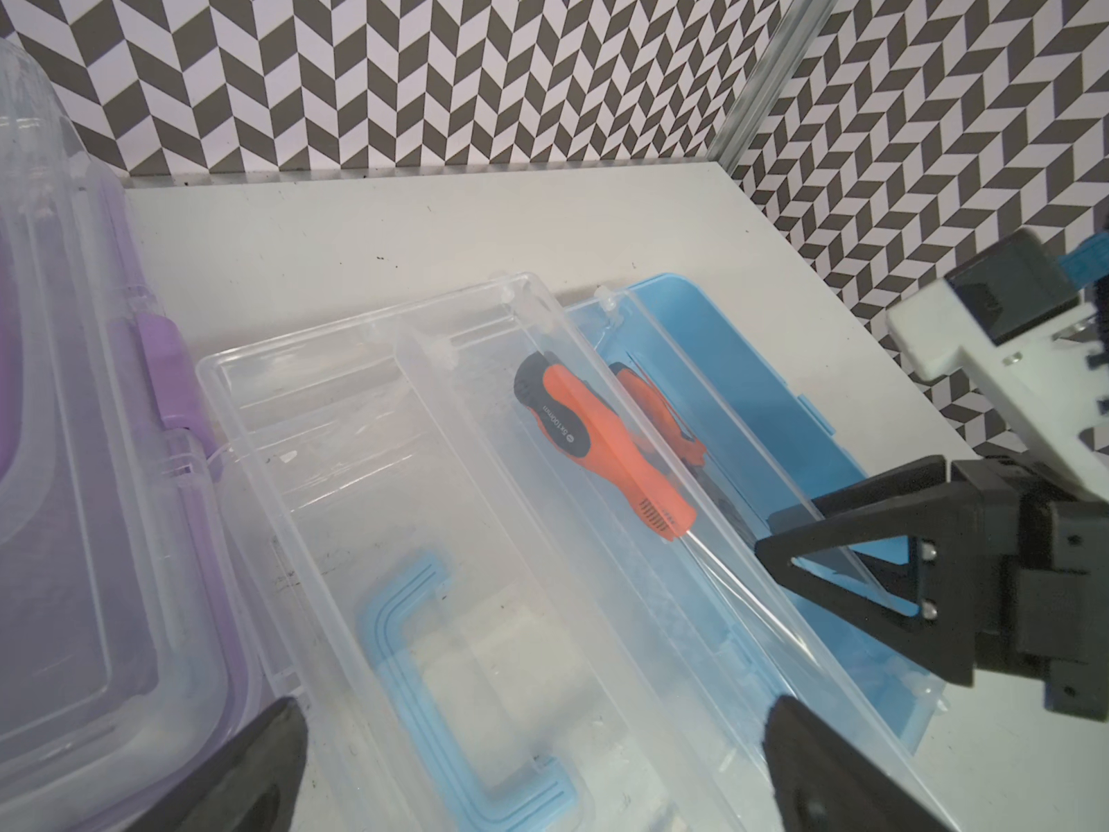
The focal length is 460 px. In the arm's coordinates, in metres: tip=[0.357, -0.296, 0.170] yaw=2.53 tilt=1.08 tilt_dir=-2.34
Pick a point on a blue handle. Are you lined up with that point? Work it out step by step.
Blue handle: at (404, 684)
Going straight down, the gripper lands at: (405, 734)
Gap right in the picture ≈ -0.002 m
Gap up in the picture ≈ 0.019 m
Picture right, in the arm's axes = (cos(yaw), sin(yaw)) = (cos(2.53), sin(2.53)) = (-0.819, 0.574)
Picture up, in the arm's axes = (-sin(yaw), cos(yaw)) = (-0.574, -0.819)
Move = gap right * picture right + gap up * picture up = -0.002 * (-0.819, 0.574) + 0.019 * (-0.574, -0.819) = (-0.009, -0.017) m
Target = tip + move = (0.357, -0.296) + (-0.009, -0.017) = (0.348, -0.313) m
Length of the move = sqrt((-0.009)^2 + (-0.017)^2) = 0.019 m
Lined up (within 0.02 m)? 0.019 < 0.02, so yes
